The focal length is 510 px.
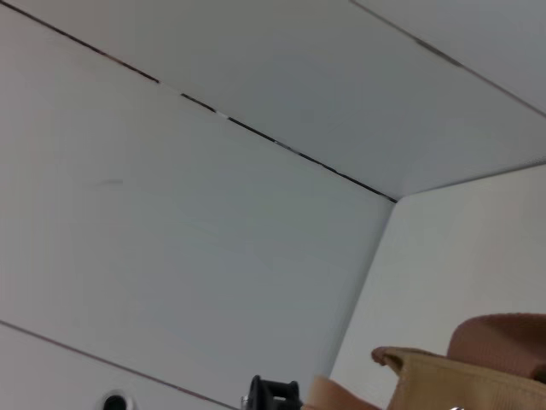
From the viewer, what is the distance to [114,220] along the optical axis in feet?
2.446

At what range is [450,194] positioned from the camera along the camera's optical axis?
2.306ft

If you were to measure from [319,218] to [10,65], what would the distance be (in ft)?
1.640

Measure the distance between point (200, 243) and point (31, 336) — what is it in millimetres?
257

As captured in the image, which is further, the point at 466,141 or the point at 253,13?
the point at 466,141

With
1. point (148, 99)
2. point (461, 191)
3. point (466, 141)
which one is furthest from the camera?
point (148, 99)

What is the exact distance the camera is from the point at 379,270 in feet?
2.641

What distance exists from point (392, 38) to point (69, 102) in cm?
49.0

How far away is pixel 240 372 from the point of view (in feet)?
2.553

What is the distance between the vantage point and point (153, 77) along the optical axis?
2.519 feet

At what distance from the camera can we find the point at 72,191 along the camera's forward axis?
73.3 cm

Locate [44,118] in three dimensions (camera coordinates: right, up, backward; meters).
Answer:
(-0.328, 0.123, -0.731)

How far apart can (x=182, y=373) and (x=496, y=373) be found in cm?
62.2

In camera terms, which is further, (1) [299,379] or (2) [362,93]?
(1) [299,379]

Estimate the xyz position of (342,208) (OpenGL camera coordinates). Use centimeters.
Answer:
(10.4, -0.5, -84.3)

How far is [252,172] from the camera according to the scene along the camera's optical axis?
0.807m

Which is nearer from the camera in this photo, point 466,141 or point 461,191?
point 466,141

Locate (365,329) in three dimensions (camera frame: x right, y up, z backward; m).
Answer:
(0.128, -0.182, -0.763)

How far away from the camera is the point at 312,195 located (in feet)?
2.726

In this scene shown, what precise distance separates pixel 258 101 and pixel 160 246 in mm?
257

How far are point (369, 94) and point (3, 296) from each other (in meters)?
0.544

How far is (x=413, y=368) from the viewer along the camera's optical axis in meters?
0.240

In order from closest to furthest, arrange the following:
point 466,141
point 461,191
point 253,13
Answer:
point 253,13, point 466,141, point 461,191
